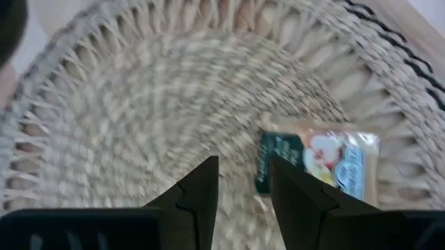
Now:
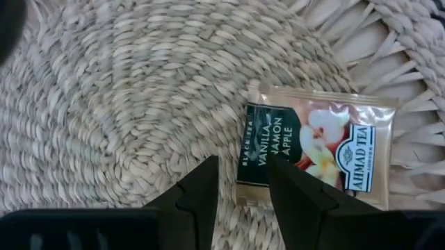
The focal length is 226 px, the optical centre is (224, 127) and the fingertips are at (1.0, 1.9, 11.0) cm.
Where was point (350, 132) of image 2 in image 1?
[344, 154]
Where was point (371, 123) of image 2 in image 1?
[361, 147]
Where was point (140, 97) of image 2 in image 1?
[174, 126]
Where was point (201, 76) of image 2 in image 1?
[224, 109]
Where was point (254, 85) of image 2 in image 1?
[266, 116]
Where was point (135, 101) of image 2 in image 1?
[170, 128]
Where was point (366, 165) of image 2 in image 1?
[358, 180]
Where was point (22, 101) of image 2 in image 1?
[78, 129]
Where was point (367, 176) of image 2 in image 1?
[359, 189]
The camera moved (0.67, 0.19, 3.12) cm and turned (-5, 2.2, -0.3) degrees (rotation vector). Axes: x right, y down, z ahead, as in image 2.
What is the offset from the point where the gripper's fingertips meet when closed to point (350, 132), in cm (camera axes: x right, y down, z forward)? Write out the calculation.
Same point in image 1: (344, 154)
Lens distortion: small
Corrected for the turn = (344, 154) rotated by (5, -2.2, 0.3) degrees = (332, 134)
Shift in x = 332 − 350 = -18 px
Pixels from centre = 332 − 224 = 108 px
Depth = (focal length × move right − pixels from centre × move ahead) ÷ shift = (226 × 0.67 − 108 × 3.12) ÷ (-18) = (151.42 − 336.96) ÷ (-18) = -185.54 ÷ (-18) = 10.3 cm
Right of the camera = (x − centre x) × depth ÷ focal length = (350 − 224) × 10.3 ÷ 226 = 5.7 cm
Down from the camera = (y − centre y) × depth ÷ focal length = (132 − 127) × 10.3 ÷ 226 = 0.2 cm
Offset = (right, down, depth) − fingertips = (5.7, 0.2, 10.3) − (1.0, 1.9, 11.0) = (4.7, -1.7, -0.7) cm
Between the fingers? maybe
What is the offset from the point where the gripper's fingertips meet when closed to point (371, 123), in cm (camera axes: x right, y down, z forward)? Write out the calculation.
Same point in image 1: (361, 147)
Lens distortion: small
Corrected for the turn = (361, 147) rotated by (5, -2.2, 0.3) degrees = (349, 128)
Shift in x = 349 − 371 = -22 px
Pixels from centre = 349 − 224 = 125 px
Depth = (focal length × move right − pixels from centre × move ahead) ÷ shift = (226 × 0.67 − 125 × 3.12) ÷ (-22) = (151.42 − 390) ÷ (-22) = -238.58 ÷ (-22) = 10.8 cm
Right of the camera = (x − centre x) × depth ÷ focal length = (371 − 224) × 10.8 ÷ 226 = 7.0 cm
Down from the camera = (y − centre y) × depth ÷ focal length = (123 − 127) × 10.8 ÷ 226 = -0.2 cm
Offset = (right, down, depth) − fingertips = (7.0, -0.2, 10.8) − (1.0, 1.9, 11.0) = (6.0, -2.1, -0.2) cm
Between the fingers? no
